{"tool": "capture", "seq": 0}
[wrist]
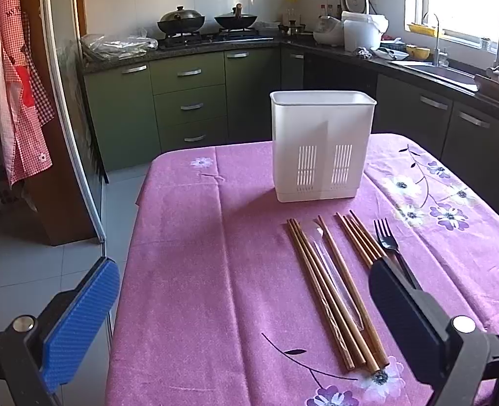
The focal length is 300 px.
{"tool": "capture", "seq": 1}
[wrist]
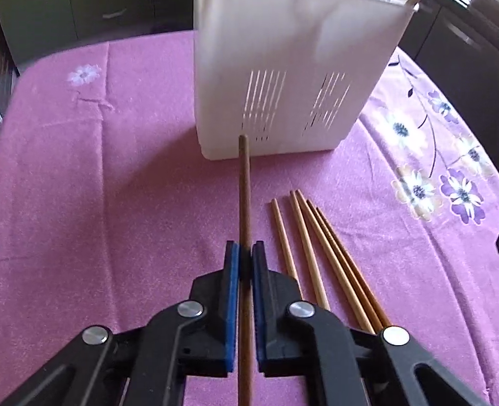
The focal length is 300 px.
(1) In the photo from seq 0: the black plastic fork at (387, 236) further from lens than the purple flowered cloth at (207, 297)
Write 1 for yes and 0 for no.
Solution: 1
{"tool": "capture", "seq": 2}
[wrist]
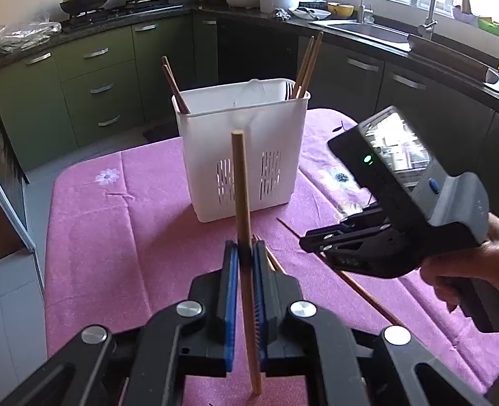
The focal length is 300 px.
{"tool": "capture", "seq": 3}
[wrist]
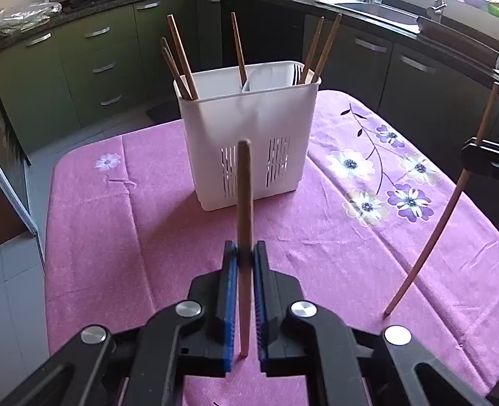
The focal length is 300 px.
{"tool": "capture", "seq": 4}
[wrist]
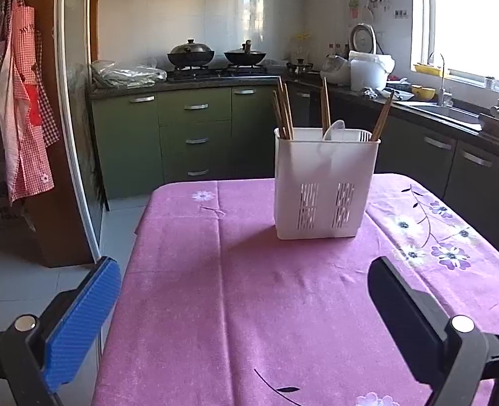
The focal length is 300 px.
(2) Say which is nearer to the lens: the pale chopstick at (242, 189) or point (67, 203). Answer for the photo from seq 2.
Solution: the pale chopstick at (242, 189)
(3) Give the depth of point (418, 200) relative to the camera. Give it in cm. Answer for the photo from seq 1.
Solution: 26.7cm
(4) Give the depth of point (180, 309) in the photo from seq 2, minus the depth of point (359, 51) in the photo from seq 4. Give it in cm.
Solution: -160.7cm
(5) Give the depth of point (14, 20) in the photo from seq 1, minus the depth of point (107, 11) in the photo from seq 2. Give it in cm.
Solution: -50.5cm
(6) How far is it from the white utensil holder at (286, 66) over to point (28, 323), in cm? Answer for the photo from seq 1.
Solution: 25.4cm
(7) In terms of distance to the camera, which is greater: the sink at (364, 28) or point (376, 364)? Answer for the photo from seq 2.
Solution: the sink at (364, 28)
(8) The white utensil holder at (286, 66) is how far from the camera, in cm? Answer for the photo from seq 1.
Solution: 17.5cm
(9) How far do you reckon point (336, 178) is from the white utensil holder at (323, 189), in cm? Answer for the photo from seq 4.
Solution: 2.4cm
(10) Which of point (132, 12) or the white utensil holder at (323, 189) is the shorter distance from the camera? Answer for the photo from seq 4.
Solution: the white utensil holder at (323, 189)
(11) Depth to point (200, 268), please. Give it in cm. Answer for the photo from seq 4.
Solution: 39.6cm
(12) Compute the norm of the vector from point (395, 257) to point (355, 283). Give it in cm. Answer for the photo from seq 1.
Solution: 5.0cm
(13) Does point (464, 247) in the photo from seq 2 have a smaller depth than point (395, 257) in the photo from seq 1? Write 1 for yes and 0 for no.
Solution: 1
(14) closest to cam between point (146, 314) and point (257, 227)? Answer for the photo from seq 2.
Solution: point (146, 314)
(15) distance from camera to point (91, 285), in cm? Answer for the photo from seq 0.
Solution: 8.7cm
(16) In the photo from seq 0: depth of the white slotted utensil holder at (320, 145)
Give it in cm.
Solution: 40.5cm
